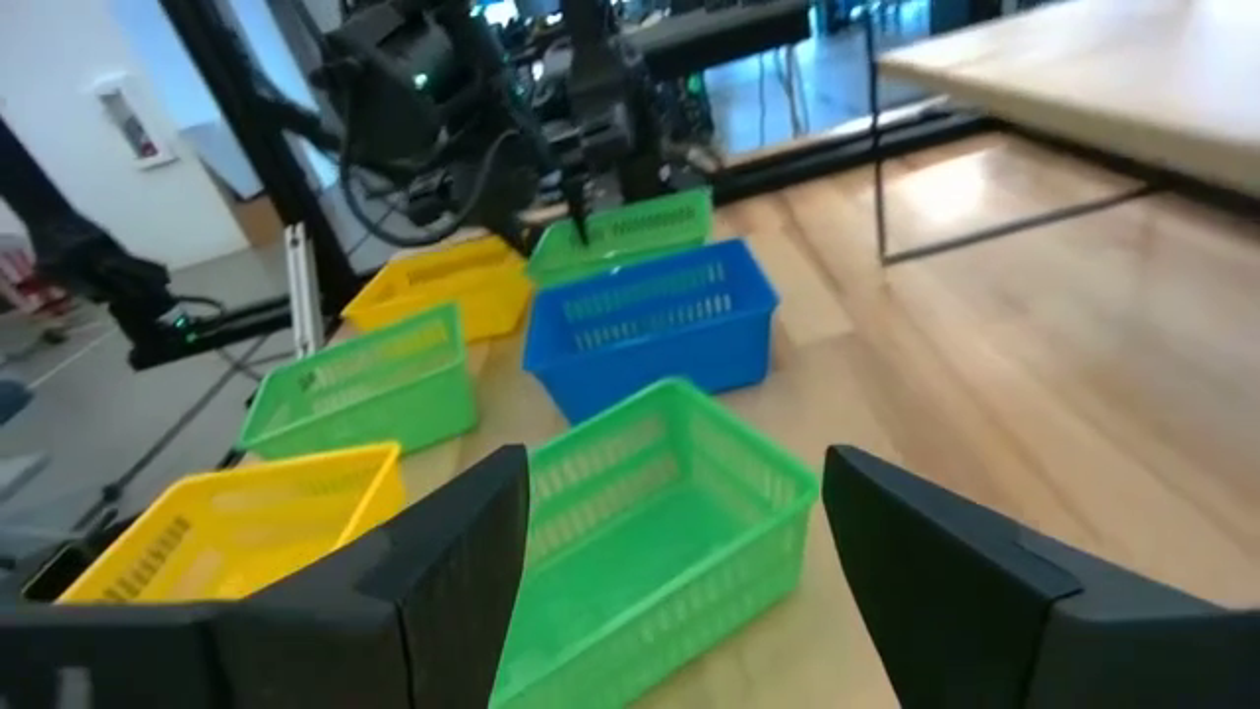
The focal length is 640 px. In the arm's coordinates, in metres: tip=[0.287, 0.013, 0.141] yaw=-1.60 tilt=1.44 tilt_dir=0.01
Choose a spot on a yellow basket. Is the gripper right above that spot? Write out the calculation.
Yellow basket: pixel (239, 524)
Where the gripper would land: below the image
Error right in the image: about -0.280 m
Error up in the image: about 0.194 m
Image right, in the arm's axes = (cos(yaw), sin(yaw)) = (cos(-1.60), sin(-1.60)) = (-0.029, -1.000)
Image up, in the arm's axes = (-sin(yaw), cos(yaw)) = (1.000, -0.029)
Move = error right * image right + error up * image up = -0.280 * (-0.029, -1.000) + 0.194 * (1.000, -0.029) = (0.202, 0.274) m
Goal = tip + move = (0.287, 0.013) + (0.202, 0.274) = (0.489, 0.287) m
Length of the move = sqrt(0.202^2 + 0.274^2) = 0.340 m
Lined up (within 0.02 m)? 0.340 >= 0.02, so no
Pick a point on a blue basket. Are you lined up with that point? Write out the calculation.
Blue basket: pixel (701, 284)
Where the gripper would land: below the image
Error right in the image: about 0.014 m
Error up in the image: about 0.332 m
Image right, in the arm's axes = (cos(yaw), sin(yaw)) = (cos(-1.60), sin(-1.60)) = (-0.029, -1.000)
Image up, in the arm's axes = (-sin(yaw), cos(yaw)) = (1.000, -0.029)
Move = error right * image right + error up * image up = 0.014 * (-0.029, -1.000) + 0.332 * (1.000, -0.029) = (0.332, -0.024) m
Goal = tip + move = (0.287, 0.013) + (0.332, -0.024) = (0.619, -0.011) m
Length of the move = sqrt(0.332^2 + (-0.024)^2) = 0.333 m
Lined up (within 0.02 m)? 0.333 >= 0.02, so no
